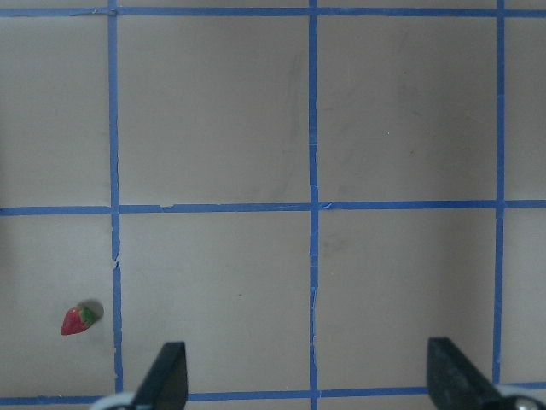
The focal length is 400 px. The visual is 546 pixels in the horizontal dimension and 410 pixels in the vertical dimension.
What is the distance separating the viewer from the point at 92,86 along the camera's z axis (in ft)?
1.56

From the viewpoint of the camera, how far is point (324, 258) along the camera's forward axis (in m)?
0.50

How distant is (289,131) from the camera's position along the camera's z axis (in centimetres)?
48.9

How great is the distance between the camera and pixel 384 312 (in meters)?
0.50

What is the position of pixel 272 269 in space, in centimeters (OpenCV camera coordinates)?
(-0.2, 7.8, 49.4)

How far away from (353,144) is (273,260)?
0.17m

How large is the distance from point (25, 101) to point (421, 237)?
1.689ft

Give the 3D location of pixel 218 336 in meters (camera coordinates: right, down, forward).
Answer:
(-0.069, 0.163, 0.495)

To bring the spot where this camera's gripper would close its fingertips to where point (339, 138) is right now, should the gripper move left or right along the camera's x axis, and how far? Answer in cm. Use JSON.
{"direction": "right", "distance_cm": 7.0}

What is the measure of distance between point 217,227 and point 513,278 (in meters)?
0.38

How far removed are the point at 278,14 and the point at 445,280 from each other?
39.2 centimetres

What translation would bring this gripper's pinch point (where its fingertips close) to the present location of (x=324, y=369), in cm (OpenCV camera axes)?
(5.2, 14.9, 34.2)

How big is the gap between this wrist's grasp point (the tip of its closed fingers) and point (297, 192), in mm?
340

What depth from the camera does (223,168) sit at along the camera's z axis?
487 mm

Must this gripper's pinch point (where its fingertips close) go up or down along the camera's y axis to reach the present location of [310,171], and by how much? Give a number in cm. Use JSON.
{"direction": "up", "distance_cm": 10.2}

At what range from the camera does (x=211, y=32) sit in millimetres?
479

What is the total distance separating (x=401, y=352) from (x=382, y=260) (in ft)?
0.40

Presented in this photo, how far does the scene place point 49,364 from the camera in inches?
19.14

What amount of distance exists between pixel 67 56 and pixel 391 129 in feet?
1.32

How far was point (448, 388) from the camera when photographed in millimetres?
127

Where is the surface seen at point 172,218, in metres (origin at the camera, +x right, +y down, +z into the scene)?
(-0.125, 0.014, 0.486)

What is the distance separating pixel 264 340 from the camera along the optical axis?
0.50 m
